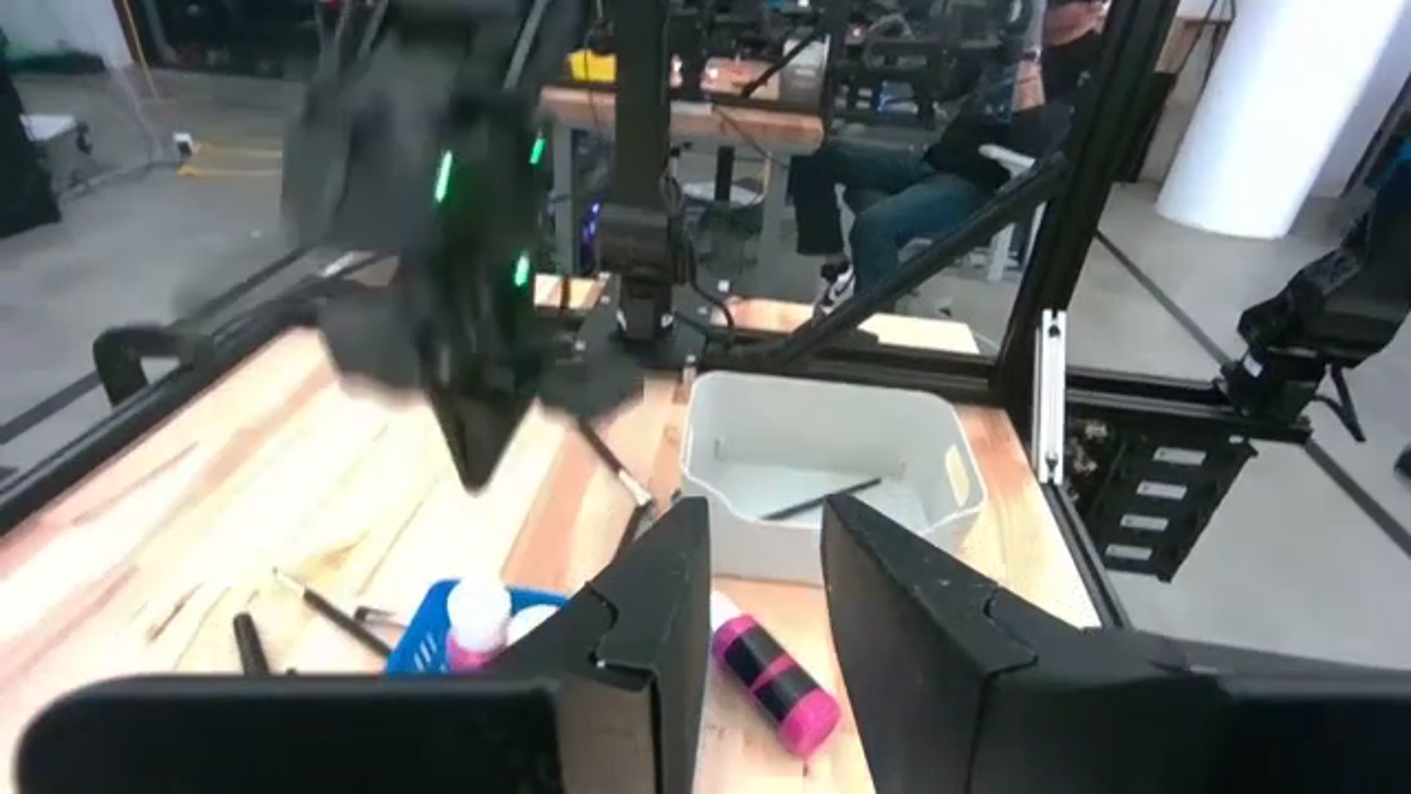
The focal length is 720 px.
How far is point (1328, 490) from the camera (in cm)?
216.2
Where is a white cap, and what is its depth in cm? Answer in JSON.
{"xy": [477, 603], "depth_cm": 31.9}
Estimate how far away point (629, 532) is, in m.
0.510
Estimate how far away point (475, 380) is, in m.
0.358
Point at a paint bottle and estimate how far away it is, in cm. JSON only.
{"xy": [790, 698], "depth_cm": 37.3}
